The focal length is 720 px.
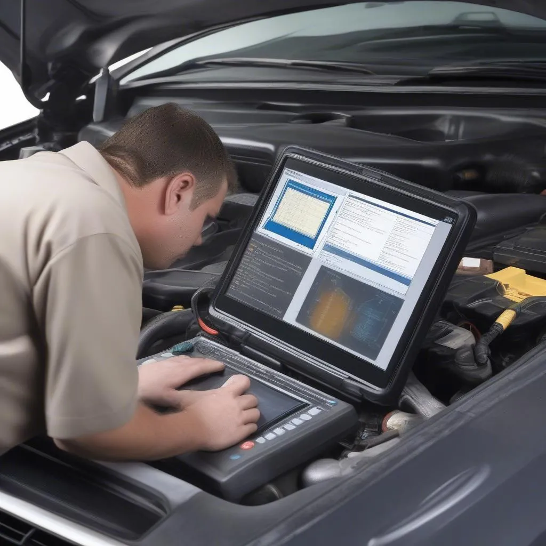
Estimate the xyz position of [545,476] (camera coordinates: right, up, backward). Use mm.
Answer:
(283, -212, -750)

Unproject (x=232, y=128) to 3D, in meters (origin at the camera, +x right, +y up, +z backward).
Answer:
(-0.10, 0.35, -1.77)

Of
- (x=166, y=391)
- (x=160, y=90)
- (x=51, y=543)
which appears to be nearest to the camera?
(x=51, y=543)

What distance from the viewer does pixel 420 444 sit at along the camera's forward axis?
762 millimetres

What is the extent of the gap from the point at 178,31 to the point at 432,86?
26.9 inches

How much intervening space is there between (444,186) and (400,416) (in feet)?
2.48

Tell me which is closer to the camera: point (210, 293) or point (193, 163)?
point (193, 163)

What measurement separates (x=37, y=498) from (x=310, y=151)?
2.01ft

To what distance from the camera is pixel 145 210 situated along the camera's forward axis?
3.26 feet

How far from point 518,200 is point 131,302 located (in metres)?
0.92

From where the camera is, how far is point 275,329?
105cm

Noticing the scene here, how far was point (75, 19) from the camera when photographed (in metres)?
1.78

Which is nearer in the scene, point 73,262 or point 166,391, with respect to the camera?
point 73,262

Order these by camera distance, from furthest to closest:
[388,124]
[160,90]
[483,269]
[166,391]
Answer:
[160,90] > [388,124] > [483,269] > [166,391]

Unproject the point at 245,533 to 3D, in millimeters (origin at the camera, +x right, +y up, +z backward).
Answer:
(-26, -240, -665)

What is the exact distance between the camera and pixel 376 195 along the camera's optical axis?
1.00 metres

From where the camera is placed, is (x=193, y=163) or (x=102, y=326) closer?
(x=102, y=326)

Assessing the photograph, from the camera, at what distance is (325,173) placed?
105 centimetres

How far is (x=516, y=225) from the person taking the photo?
1.40 m

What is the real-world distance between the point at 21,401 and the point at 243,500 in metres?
0.27

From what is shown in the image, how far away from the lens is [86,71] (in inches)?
82.0

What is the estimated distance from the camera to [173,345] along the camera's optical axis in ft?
3.96

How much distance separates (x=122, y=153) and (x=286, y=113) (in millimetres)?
910
